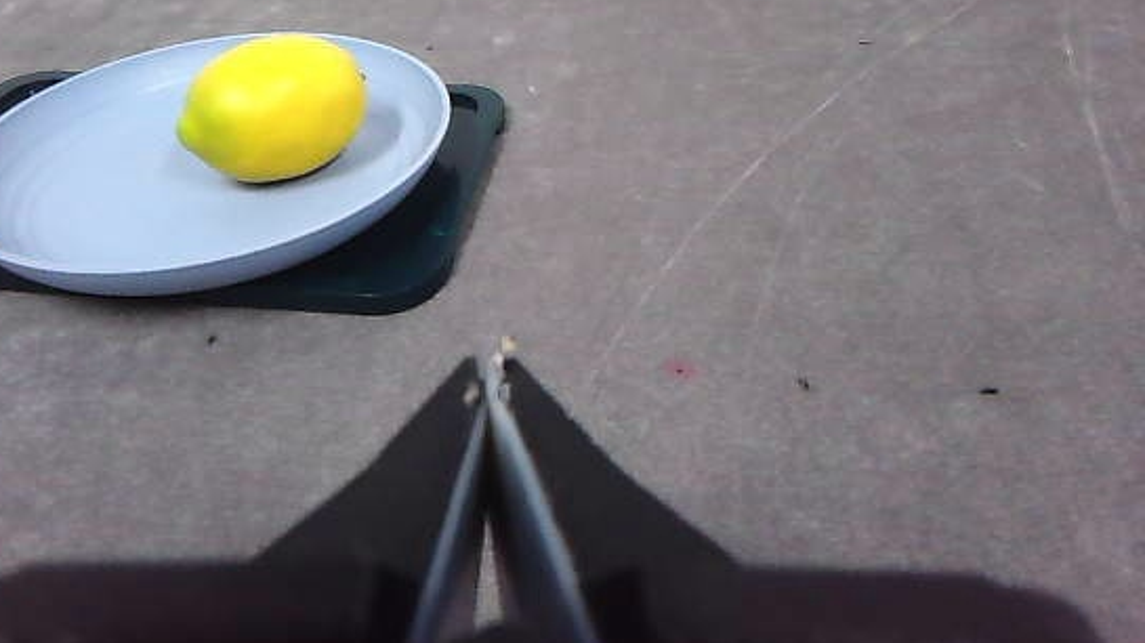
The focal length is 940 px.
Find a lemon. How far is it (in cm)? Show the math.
Position in the image: (274, 106)
Edges: (183, 108), (364, 108)
Span in pixels = 364 - 183 = 181 px
Physical span ~ 7.0 cm
Depth = focal length * physical span / span in pixels = 940 * 7.0 / 181 = 36.4 cm
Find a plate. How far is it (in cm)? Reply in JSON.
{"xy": [78, 190], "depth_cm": 39.7}
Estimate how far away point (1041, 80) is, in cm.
42.9
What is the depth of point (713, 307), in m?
0.320
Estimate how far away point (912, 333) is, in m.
0.302
